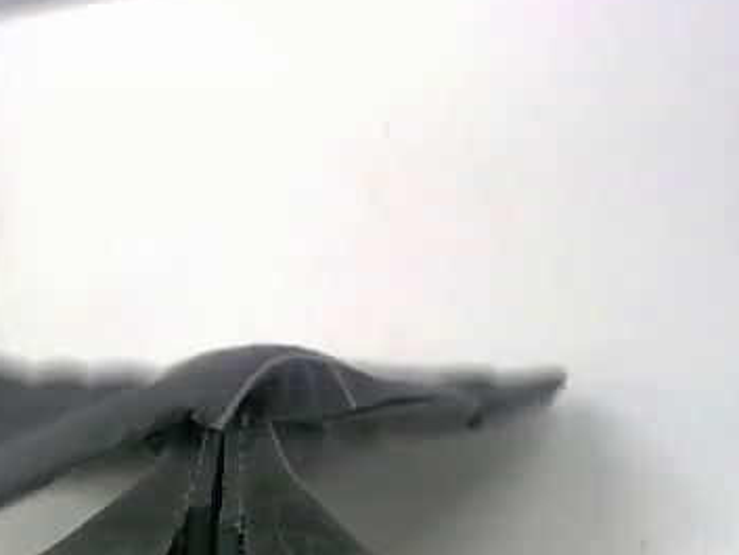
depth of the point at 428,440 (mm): 473
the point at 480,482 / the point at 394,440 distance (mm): 54
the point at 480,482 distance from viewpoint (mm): 453
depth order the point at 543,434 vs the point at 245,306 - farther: point at 245,306
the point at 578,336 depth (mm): 481
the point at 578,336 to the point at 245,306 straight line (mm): 210
